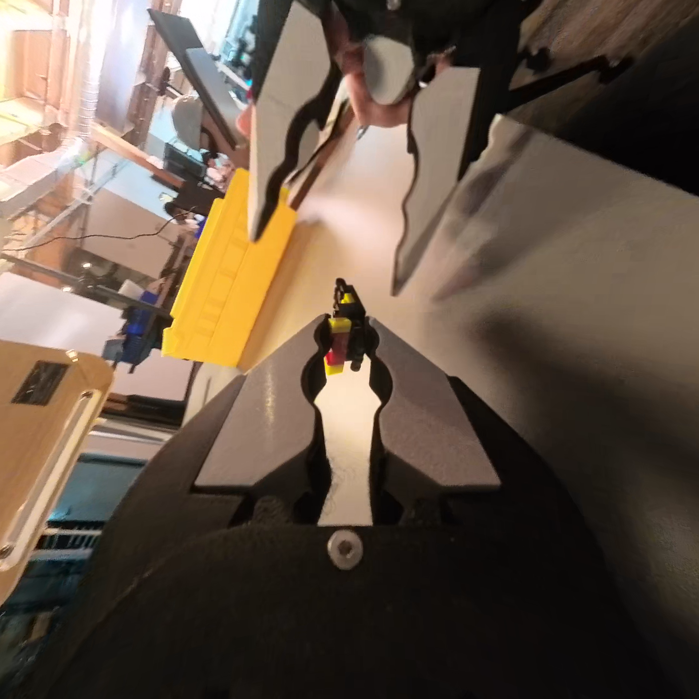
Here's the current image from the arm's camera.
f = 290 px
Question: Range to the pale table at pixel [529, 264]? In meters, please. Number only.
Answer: 0.13

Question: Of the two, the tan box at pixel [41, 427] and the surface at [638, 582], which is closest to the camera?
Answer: surface at [638, 582]

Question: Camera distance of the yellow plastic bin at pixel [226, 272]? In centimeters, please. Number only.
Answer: 42

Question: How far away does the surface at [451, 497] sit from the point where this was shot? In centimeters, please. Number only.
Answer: 6

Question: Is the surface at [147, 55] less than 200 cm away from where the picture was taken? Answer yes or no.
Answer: No

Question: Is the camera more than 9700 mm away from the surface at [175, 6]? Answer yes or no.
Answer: No

